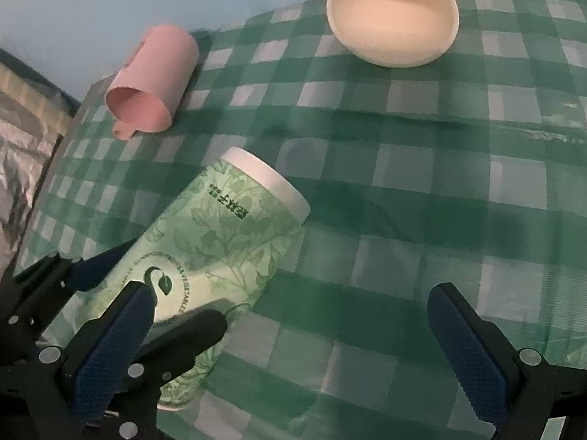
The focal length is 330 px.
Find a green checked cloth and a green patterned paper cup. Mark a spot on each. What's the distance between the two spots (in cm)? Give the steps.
Green checked cloth: pixel (552, 169), depth: about 14.5 cm
Green patterned paper cup: pixel (216, 246), depth: about 14.8 cm
Offset in the image plane: about 18.6 cm
Depth offset = 14.8 - 14.5 = 0.3 cm
Distance = sqrt(offset in the image plane^2 + depth offset^2) = sqrt(18.6^2 + 0.3^2) = 18.6 cm
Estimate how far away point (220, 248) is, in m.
0.15
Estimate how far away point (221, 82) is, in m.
0.30
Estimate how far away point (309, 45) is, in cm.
27.2
